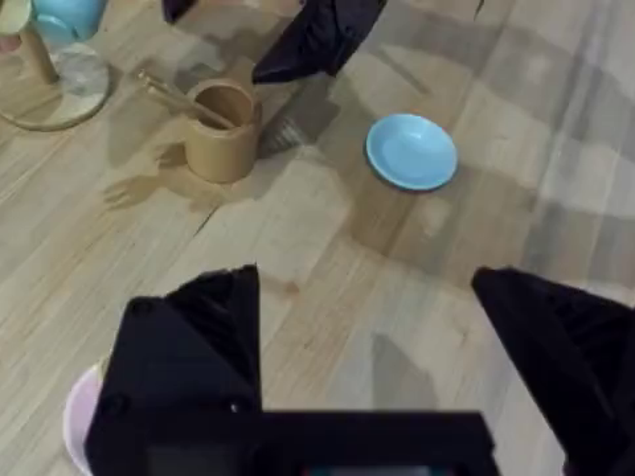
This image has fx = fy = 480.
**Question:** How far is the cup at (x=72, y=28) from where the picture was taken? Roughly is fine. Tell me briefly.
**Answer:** About 33 cm from the camera.

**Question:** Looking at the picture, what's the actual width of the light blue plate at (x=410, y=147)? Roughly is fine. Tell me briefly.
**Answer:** Something like 8 cm.

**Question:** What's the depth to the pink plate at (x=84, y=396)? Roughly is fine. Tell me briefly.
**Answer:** 30 cm from the camera.

